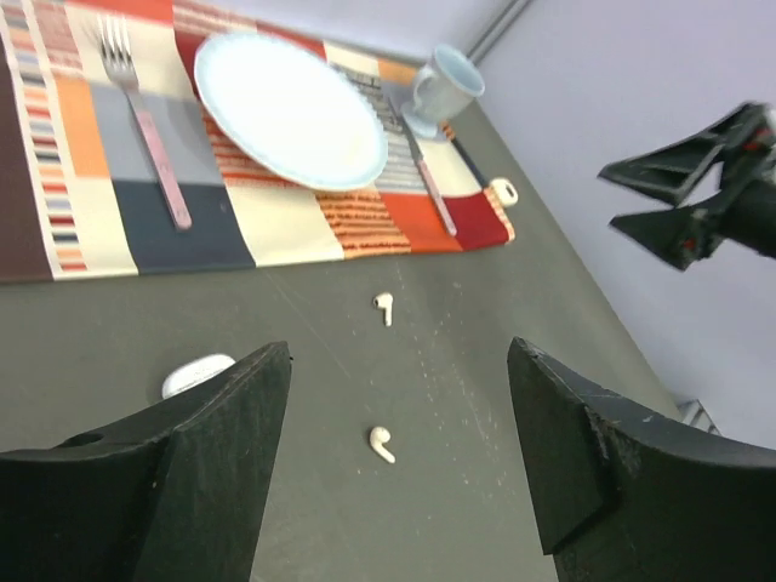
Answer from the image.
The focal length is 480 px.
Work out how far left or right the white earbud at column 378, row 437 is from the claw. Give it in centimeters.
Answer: left by 1.4
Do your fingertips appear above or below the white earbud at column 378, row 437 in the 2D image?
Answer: above
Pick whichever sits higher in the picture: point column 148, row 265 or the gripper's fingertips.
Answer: point column 148, row 265
